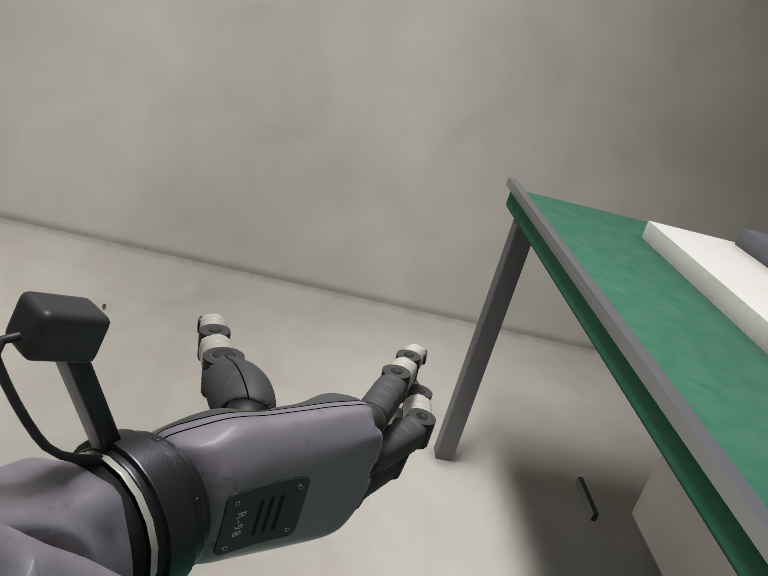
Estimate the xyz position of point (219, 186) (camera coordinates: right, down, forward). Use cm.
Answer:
(-60.7, -37.4, 255.6)

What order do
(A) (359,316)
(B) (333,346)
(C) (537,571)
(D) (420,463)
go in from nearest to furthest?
1. (C) (537,571)
2. (D) (420,463)
3. (B) (333,346)
4. (A) (359,316)

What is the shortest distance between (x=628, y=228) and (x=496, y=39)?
1.067 meters

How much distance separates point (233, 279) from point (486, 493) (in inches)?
50.36

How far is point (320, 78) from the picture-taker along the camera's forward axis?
241.0cm

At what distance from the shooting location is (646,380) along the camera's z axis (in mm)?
852

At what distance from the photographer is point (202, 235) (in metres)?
2.632

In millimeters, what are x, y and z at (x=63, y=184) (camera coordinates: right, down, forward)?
(-1174, -379, 2538)

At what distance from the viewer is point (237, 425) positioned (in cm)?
28.7

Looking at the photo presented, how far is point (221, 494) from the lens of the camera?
276 mm

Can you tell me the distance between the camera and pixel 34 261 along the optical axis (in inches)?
92.34

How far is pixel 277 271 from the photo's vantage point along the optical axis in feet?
8.859

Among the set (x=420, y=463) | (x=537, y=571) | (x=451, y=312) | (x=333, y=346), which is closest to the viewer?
(x=537, y=571)

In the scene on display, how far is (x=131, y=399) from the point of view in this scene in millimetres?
1812

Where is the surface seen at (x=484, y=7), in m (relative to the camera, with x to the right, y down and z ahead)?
(0.338, -0.943, 2.330)

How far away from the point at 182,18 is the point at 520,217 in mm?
1452

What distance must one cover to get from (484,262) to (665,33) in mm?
1018

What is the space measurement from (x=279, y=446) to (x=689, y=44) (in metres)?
2.541

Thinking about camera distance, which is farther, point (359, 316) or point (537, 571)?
point (359, 316)

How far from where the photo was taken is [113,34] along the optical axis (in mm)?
2334

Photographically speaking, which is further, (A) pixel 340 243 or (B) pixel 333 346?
(A) pixel 340 243

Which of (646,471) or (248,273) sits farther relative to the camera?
(248,273)

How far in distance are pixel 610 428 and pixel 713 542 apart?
85.4cm
